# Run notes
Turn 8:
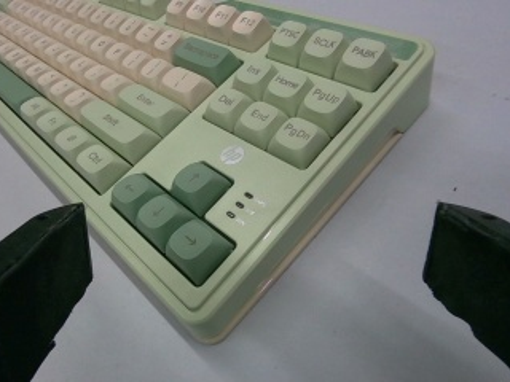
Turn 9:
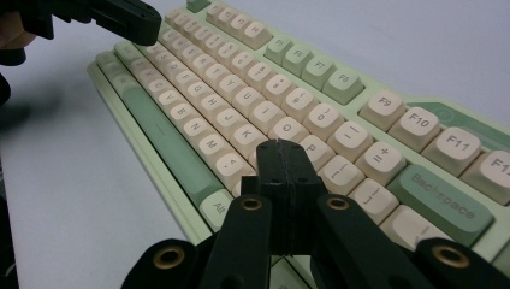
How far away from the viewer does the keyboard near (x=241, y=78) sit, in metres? 0.185 m
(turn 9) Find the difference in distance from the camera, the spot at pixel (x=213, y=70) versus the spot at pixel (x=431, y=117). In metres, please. 0.064 m
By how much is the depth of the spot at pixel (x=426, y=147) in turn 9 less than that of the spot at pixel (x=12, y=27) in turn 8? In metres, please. 0.126 m
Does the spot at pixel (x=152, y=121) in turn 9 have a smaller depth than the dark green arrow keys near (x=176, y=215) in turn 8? nope
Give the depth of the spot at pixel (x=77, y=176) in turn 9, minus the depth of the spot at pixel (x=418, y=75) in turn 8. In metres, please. 0.045 m
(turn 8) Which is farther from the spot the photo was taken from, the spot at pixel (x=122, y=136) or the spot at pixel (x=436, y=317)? the spot at pixel (x=122, y=136)
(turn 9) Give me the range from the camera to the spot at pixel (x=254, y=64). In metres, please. 0.184 m
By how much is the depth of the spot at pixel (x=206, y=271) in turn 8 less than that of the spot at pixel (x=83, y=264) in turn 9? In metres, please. 0.038 m
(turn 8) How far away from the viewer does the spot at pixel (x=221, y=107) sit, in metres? 0.150 m
